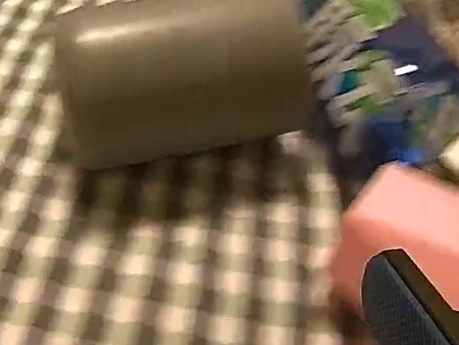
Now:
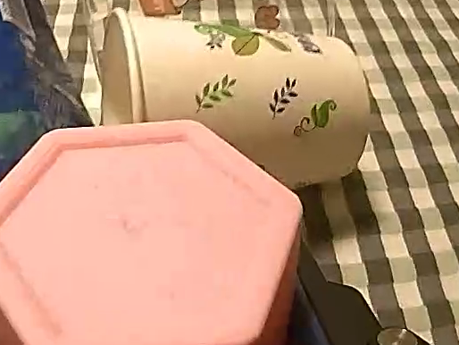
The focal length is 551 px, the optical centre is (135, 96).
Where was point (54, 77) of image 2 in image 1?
[449, 61]
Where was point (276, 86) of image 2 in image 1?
out of view
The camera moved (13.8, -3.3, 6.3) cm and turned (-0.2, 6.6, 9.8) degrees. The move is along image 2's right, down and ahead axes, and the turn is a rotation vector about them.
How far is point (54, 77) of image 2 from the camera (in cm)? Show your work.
Match in image 1: (449, 61)
Lens distortion: too large to triangulate
Depth by eye ≈ 17.4 cm
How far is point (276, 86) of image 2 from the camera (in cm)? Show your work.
Match in image 1: out of view, so can't triangulate
Depth by eye ≈ 16.1 cm
